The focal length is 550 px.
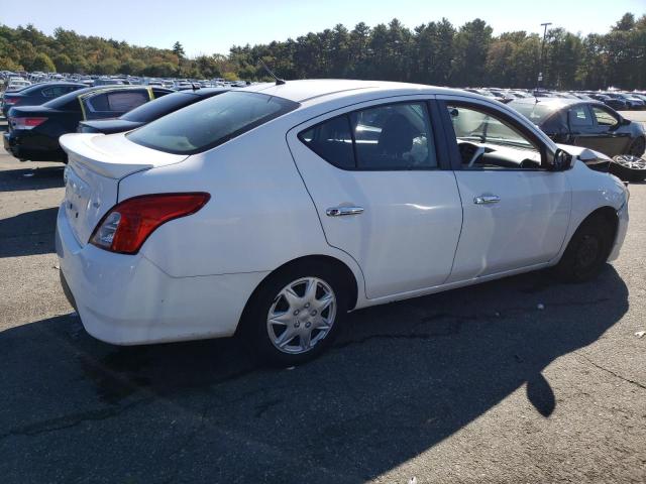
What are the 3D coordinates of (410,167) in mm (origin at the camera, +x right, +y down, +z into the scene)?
(564, -479, 3533)

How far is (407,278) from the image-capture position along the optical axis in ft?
11.8

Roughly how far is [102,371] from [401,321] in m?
2.08

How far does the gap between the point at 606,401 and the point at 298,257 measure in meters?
1.95

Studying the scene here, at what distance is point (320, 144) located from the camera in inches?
126

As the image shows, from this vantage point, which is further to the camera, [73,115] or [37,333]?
[73,115]

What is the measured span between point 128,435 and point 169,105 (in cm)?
533

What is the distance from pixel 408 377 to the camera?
3.29 m

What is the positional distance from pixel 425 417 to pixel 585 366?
130cm

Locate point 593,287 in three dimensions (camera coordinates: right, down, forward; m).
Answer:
(2.41, 0.41, 4.89)

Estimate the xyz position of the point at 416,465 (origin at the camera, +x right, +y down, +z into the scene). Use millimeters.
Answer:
(434, 1039, 2541)

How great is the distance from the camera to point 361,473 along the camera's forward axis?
2475 millimetres

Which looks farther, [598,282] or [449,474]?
[598,282]

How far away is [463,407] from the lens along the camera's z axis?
9.86 ft

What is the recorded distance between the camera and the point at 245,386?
3.12 m

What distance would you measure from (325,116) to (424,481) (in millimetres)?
2025

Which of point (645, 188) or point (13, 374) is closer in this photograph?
point (13, 374)

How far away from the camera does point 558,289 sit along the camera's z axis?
15.8 ft

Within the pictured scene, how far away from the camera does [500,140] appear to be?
16.2ft

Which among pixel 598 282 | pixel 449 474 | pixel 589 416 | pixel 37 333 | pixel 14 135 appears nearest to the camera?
pixel 449 474

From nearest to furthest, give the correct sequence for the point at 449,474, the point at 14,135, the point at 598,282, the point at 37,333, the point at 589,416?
the point at 449,474 → the point at 589,416 → the point at 37,333 → the point at 598,282 → the point at 14,135

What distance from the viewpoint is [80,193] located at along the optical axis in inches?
124

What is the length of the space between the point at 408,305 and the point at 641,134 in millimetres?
10167
